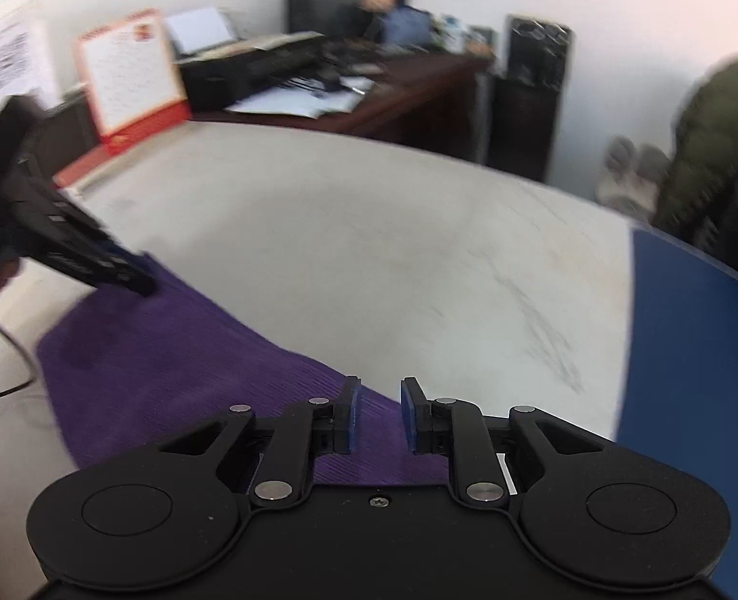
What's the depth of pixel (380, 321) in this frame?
It's roughly 0.244 m from the lens.
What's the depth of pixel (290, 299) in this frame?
It's roughly 0.262 m from the lens.
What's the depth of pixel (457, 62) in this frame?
It's roughly 1.077 m from the lens.
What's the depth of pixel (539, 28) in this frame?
It's roughly 1.115 m from the lens.
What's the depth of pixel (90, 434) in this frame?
It's roughly 0.178 m from the lens.
